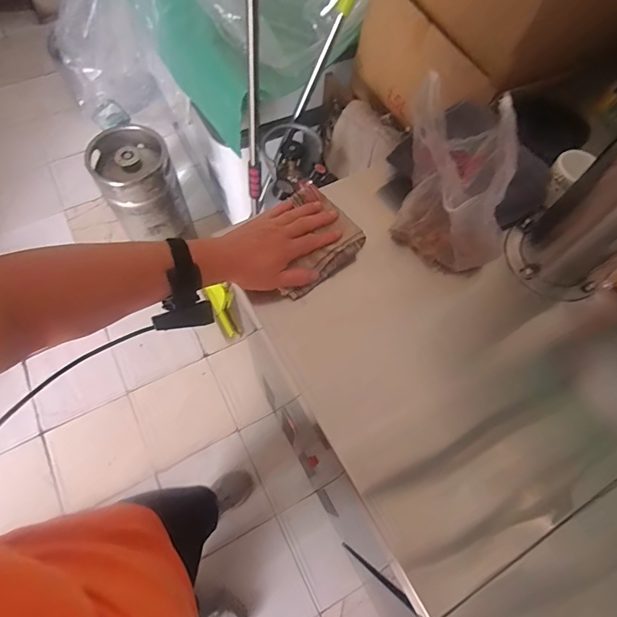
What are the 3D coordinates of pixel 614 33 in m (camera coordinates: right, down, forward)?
(0.494, -0.443, 0.656)

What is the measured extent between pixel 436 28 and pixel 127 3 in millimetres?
930

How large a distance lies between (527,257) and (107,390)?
1.303m

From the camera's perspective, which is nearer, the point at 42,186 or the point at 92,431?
the point at 92,431

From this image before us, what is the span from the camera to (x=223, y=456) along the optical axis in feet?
4.314

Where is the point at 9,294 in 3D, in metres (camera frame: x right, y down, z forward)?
(-0.254, -0.012, 0.346)

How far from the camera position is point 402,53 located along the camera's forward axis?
0.849 m

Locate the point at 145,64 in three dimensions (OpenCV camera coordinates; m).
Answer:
(-0.554, -0.831, 1.383)

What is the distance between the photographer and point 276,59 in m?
0.931

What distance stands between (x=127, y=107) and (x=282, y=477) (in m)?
1.429

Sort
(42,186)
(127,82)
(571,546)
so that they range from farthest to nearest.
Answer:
(42,186)
(127,82)
(571,546)

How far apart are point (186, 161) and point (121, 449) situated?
120.3cm

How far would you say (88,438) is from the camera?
1.306 meters

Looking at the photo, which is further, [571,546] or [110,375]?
[110,375]

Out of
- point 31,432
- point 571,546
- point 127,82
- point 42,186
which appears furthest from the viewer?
point 42,186

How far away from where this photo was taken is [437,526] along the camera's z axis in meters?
1.025

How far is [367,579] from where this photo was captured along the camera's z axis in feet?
3.876

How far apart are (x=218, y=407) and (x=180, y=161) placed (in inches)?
43.41

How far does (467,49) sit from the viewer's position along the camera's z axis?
726 millimetres

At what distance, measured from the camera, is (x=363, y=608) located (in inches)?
45.34

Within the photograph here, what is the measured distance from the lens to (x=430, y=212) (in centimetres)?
54.3

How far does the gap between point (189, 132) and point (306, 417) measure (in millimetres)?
1214
